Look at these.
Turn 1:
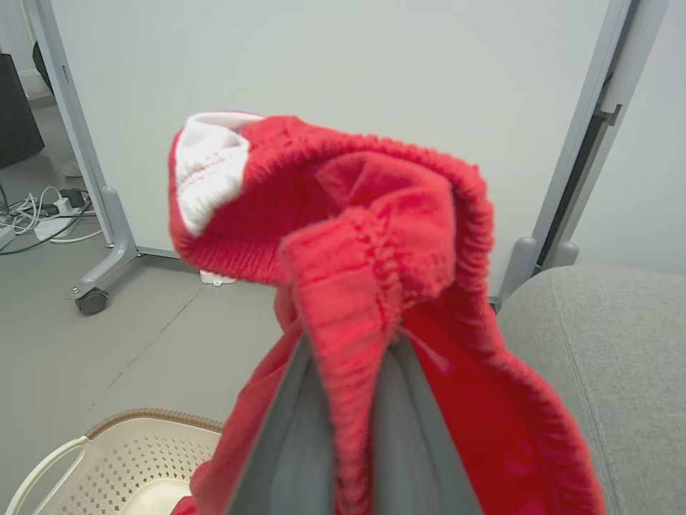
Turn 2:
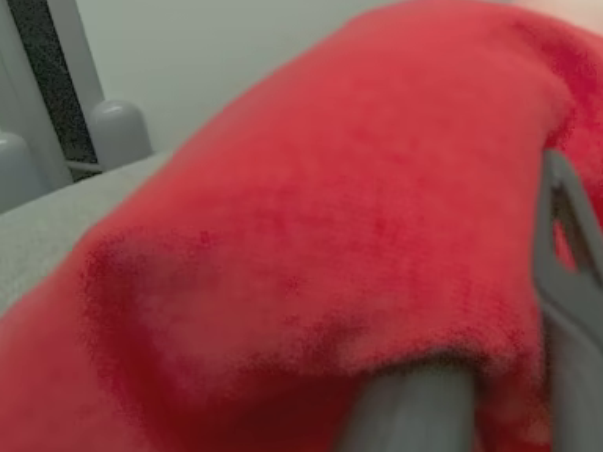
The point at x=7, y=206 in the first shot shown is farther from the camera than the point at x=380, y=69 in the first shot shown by 655 mm.
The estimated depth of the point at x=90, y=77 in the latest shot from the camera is 636 mm.
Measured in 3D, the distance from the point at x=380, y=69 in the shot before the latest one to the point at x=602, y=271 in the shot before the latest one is 453 mm.
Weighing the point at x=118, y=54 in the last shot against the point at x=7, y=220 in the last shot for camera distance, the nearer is the point at x=7, y=220 in the last shot.
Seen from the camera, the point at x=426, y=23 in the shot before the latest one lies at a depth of 527 mm.
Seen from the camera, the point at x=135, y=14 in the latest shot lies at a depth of 615 mm.
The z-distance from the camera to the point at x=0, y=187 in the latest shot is 658 mm.
